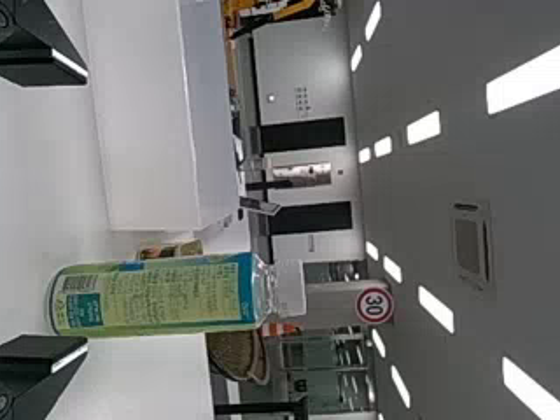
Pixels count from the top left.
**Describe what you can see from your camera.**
The view is turned on its side and shows an indoor room with a grey ceiling and bright rectangular lights. A bottle with a green and blue label and a white cap is on a white surface beside a large white block-like object, with dark gripper fingers at the edge of the view. In the background there are white walls with dark panels, a wicker chair and a round sign with a red border.

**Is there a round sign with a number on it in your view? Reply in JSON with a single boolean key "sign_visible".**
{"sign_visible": true}

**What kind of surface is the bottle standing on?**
A smooth white tabletop

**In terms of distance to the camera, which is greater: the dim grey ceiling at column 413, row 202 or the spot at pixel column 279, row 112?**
The spot at pixel column 279, row 112.

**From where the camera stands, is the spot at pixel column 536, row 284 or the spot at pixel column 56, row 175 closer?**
The spot at pixel column 56, row 175.

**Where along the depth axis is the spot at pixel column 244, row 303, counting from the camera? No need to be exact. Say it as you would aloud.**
Twenty-nine centimetres.

